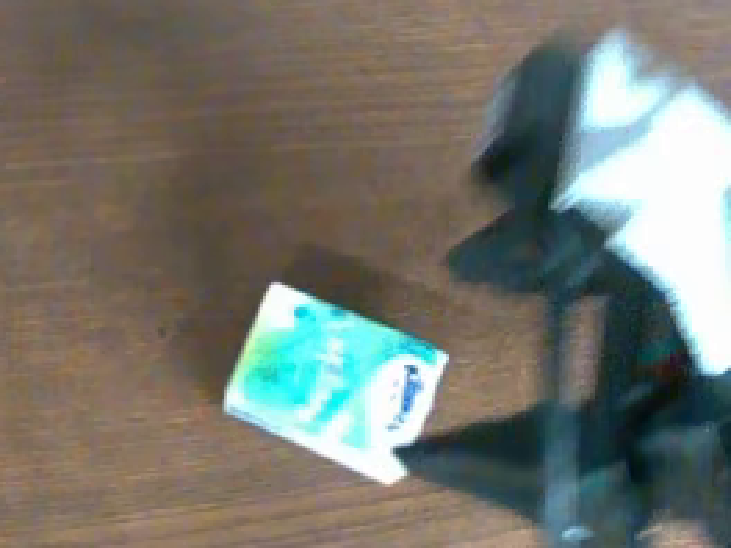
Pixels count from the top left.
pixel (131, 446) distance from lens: 35.4 cm.
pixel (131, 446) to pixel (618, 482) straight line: 19.9 cm.
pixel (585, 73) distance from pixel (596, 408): 8.4 cm.
